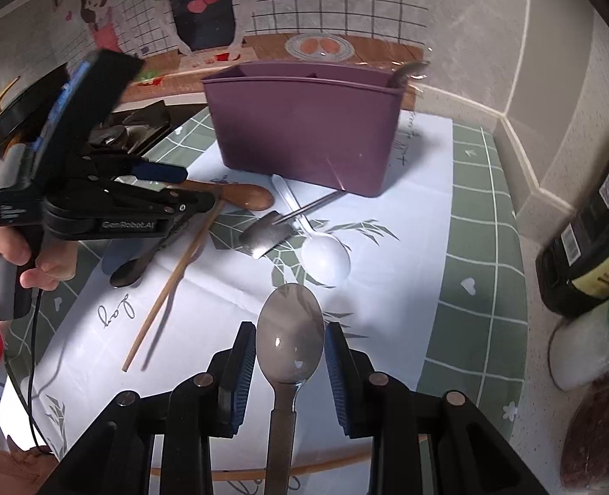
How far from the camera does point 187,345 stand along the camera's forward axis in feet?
0.54

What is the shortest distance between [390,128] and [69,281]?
34.2 cm

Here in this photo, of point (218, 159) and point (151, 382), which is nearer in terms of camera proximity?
point (151, 382)

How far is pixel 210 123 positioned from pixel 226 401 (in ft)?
1.24

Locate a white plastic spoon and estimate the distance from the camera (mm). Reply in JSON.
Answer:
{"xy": [320, 253], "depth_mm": 209}

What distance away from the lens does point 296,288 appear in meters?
0.14

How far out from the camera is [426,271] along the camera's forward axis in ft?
0.64

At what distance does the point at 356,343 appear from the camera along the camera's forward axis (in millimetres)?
164

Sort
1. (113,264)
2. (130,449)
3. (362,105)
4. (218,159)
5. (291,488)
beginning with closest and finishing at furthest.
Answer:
(130,449), (291,488), (362,105), (113,264), (218,159)

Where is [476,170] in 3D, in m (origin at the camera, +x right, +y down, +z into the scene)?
(0.204, -0.094, 0.254)

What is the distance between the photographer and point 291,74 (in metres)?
0.24

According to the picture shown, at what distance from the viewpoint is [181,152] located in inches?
12.23

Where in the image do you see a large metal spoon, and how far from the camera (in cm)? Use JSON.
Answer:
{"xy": [289, 339], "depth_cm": 11.6}

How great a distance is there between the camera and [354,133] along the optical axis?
7.77 inches

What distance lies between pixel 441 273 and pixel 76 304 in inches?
13.43

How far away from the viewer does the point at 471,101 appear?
302mm

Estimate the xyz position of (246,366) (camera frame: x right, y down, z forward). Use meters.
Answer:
(-0.022, 0.045, 0.091)

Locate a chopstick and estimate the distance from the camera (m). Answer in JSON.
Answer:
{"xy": [175, 274], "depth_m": 0.196}

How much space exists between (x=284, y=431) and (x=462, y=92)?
0.46m

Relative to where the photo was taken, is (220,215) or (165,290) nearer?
(165,290)

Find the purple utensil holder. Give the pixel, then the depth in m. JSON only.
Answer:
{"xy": [308, 120], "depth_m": 0.203}
